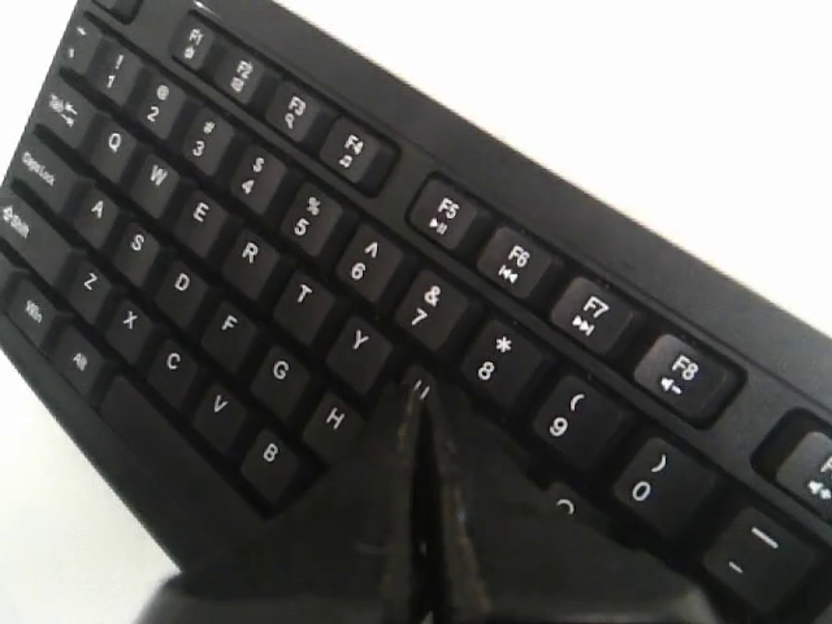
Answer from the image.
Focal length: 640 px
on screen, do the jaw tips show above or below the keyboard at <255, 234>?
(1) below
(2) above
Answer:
1
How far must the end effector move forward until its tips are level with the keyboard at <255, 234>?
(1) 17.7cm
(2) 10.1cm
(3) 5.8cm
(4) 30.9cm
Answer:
3
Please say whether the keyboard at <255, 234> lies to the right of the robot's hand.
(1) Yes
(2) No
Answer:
2
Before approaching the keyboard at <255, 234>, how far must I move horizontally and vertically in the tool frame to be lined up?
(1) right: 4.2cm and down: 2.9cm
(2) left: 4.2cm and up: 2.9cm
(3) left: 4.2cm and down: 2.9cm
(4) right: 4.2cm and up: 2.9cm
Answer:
2
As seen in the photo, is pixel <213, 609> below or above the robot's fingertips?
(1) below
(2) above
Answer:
1
